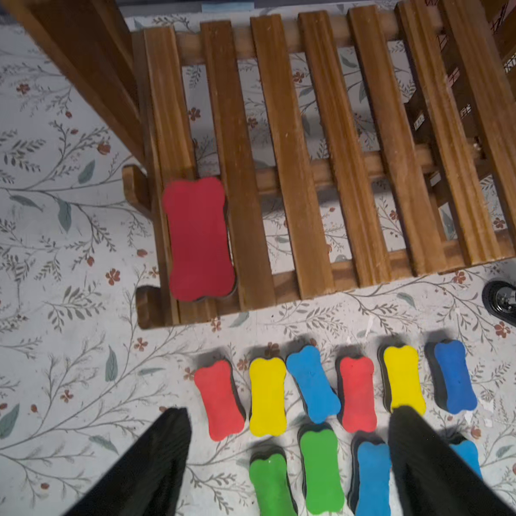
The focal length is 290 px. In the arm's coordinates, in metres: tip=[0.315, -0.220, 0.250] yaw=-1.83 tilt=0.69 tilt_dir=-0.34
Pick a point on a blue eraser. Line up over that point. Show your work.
Blue eraser: pixel (303, 362)
Going straight down, the gripper lands at: (271, 355)
Offset right in the image ≈ 0.035 m
Offset up in the image ≈ -0.006 m
Image right, in the arm's axes = (cos(yaw), sin(yaw)) = (cos(-1.83), sin(-1.83)) = (-0.256, -0.967)
Image up, in the arm's axes = (-sin(yaw), cos(yaw)) = (0.967, -0.256)
Move = offset right × image right + offset up × image up = 0.035 × (-0.256, -0.967) + (-0.006) × (0.967, -0.256) = (-0.015, -0.032) m
Goal = tip + move = (0.315, -0.220) + (-0.015, -0.032) = (0.300, -0.252) m
Distance to move = √((-0.015)² + (-0.032)²) = 0.035 m
Lined up before moving (within 0.02 m)? 0.035 ≥ 0.02, so no
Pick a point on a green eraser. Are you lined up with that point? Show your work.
Green eraser: pixel (269, 468)
Going straight down, the gripper lands at: (271, 355)
Offset right in the image ≈ -0.001 m
Offset up in the image ≈ -0.101 m
Image right, in the arm's axes = (cos(yaw), sin(yaw)) = (cos(-1.83), sin(-1.83)) = (-0.256, -0.967)
Image up, in the arm's axes = (-sin(yaw), cos(yaw)) = (0.967, -0.256)
Move = offset right × image right + offset up × image up = -0.001 × (-0.256, -0.967) + (-0.101) × (0.967, -0.256) = (-0.097, 0.027) m
Goal = tip + move = (0.315, -0.220) + (-0.097, 0.027) = (0.218, -0.193) m
Distance to move = √((-0.097)² + 0.027²) = 0.101 m
Lined up (within 0.02 m)? 0.101 ≥ 0.02, so no
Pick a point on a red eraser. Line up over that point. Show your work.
Red eraser: pixel (203, 276)
Going straight down, the gripper lands at: (271, 355)
Offset right in the image ≈ -0.043 m
Offset up in the image ≈ 0.056 m
Image right, in the arm's axes = (cos(yaw), sin(yaw)) = (cos(-1.83), sin(-1.83)) = (-0.256, -0.967)
Image up, in the arm's axes = (-sin(yaw), cos(yaw)) = (0.967, -0.256)
Move = offset right × image right + offset up × image up = -0.043 × (-0.256, -0.967) + 0.056 × (0.967, -0.256) = (0.065, 0.027) m
Goal = tip + move = (0.315, -0.220) + (0.065, 0.027) = (0.380, -0.193) m
Distance to move = √(0.065² + 0.027²) = 0.070 m
Lined up before moving (within 0.02 m)? 0.070 ≥ 0.02, so no
